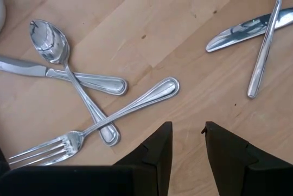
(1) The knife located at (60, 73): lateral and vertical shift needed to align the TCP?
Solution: Left: 14.6cm, then up: 1.2cm
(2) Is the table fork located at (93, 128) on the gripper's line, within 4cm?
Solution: No
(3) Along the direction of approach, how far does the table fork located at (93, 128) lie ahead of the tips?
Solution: 7.7cm
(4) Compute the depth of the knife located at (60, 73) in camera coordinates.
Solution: 21.4cm
